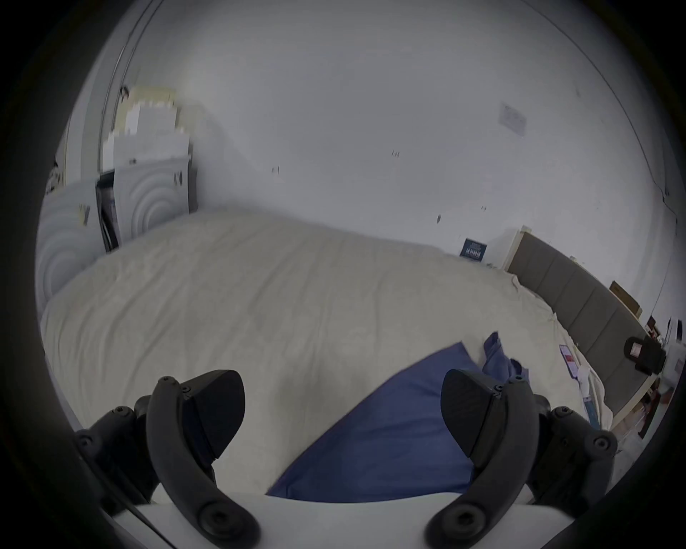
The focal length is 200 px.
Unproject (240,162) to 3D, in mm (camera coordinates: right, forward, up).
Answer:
(-628, 1013, 685)

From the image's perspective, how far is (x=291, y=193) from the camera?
1.081 meters

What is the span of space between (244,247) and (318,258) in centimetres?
27.8

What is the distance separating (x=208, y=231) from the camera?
0.738 meters

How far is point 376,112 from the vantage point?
828mm

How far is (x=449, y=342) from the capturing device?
0.453 m

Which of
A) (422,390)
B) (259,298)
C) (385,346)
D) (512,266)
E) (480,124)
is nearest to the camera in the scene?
(422,390)

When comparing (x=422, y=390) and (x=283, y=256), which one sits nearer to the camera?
(x=422, y=390)

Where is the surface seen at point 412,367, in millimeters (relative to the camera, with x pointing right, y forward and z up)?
(142, 374, -191)

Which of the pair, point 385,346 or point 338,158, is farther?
point 338,158

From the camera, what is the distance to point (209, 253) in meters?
0.593

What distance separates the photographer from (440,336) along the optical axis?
0.471 m

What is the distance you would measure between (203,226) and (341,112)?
0.900 m

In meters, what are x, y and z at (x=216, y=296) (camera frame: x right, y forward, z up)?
(-0.313, 0.436, -0.054)

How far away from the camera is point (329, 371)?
343mm

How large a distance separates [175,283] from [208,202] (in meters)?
1.000

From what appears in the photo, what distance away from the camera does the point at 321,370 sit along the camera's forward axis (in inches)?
13.47

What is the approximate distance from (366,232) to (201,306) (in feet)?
3.064

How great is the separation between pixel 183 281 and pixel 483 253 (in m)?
1.522

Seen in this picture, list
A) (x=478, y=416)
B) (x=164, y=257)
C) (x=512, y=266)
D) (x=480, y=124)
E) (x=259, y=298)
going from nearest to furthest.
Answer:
1. (x=478, y=416)
2. (x=259, y=298)
3. (x=164, y=257)
4. (x=480, y=124)
5. (x=512, y=266)

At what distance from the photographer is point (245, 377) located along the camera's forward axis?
0.296 metres

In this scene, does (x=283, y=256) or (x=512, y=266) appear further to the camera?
(x=512, y=266)

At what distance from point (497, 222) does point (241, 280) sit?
1.390m
